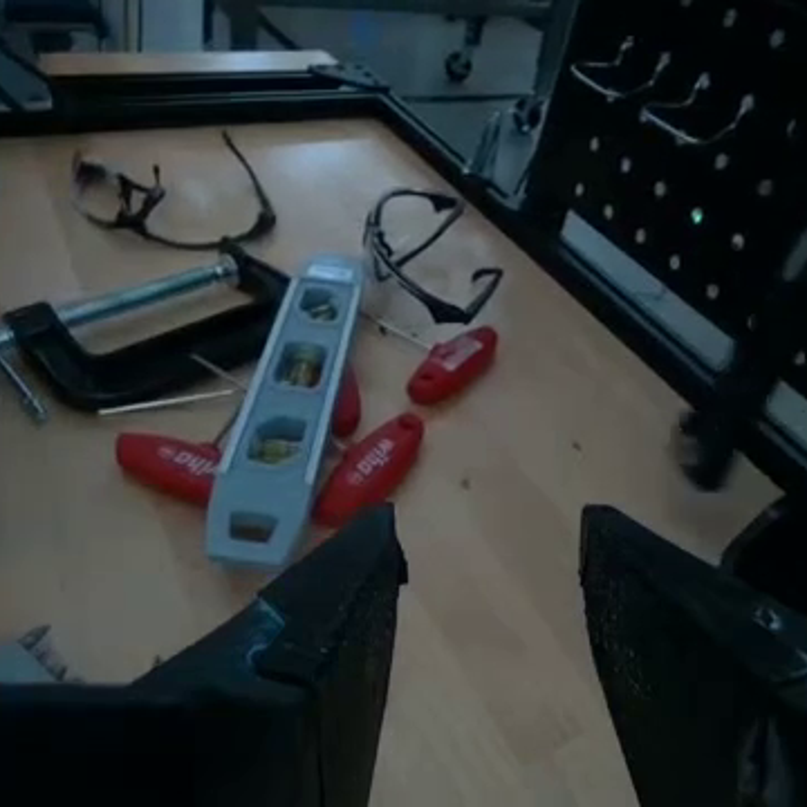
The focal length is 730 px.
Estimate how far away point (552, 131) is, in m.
0.509
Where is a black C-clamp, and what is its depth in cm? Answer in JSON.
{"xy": [122, 337], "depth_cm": 39.9}
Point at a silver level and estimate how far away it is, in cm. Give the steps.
Location: (281, 415)
Opposite edges: (244, 398), (331, 420)
Size in the image = √((331 − 244)² + (420 − 398)²) = 90 px
Physical size ≈ 4.1 cm
Distance = focal length × physical size / size in the image = 730 × 4.1 / 90 = 33.3 cm
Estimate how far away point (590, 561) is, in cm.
9.7
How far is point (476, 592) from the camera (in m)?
0.310
